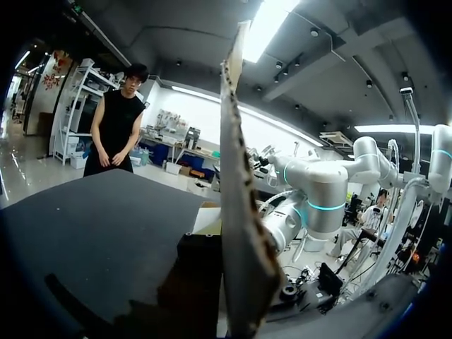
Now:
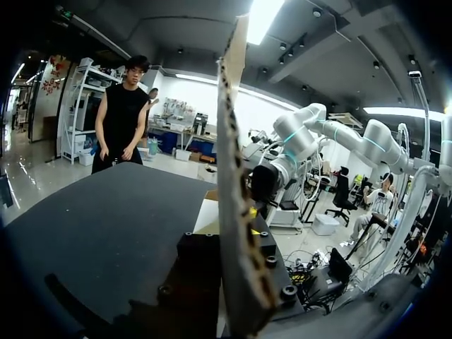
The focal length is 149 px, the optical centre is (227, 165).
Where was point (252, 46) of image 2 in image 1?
[249, 64]
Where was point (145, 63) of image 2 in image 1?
[143, 73]
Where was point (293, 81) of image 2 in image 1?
[286, 100]
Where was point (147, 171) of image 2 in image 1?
[139, 179]
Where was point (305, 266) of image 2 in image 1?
[294, 281]
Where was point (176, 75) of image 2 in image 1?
[172, 87]
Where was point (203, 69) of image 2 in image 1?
[199, 83]
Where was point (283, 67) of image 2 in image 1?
[277, 86]
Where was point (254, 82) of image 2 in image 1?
[248, 100]
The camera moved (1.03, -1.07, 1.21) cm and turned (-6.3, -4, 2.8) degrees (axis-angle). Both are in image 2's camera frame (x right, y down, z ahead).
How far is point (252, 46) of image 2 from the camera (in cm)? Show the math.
Same point in image 1: (249, 64)
Lens distortion: too large to triangulate
Depth by eye ≈ 276.3 cm
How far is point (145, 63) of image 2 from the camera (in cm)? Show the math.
Same point in image 1: (143, 73)
Lens distortion: too large to triangulate
Depth by eye ≈ 81.8 cm
